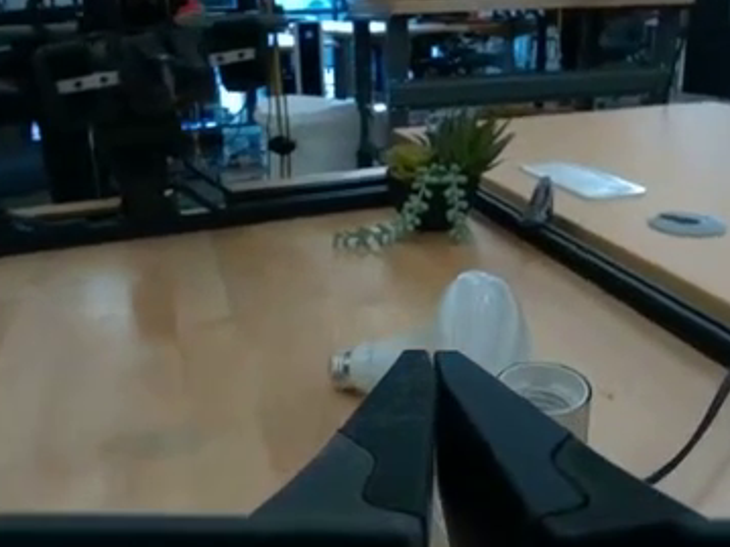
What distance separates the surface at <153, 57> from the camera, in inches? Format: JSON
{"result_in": 20.0}
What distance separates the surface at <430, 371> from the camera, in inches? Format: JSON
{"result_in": 3.8}
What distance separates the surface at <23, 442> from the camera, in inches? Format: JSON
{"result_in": 15.5}
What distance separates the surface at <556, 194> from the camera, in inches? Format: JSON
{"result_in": 31.8}
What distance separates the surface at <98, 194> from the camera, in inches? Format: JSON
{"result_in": 41.7}
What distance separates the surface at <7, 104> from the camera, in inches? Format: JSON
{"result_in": 40.7}
